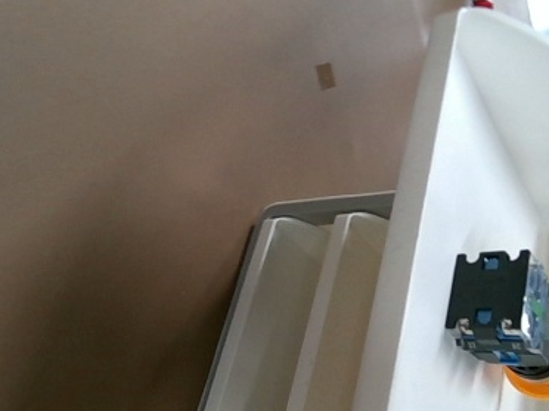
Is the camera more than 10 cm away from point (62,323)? Yes
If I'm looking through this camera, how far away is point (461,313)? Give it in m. Close to 0.223 m.
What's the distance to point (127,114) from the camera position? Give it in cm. I'd say 36.8 cm.
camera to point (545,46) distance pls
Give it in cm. It's roughly 24.5 cm from the lens.
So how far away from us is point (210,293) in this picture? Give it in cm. I'd say 41.5 cm.
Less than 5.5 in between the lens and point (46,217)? No
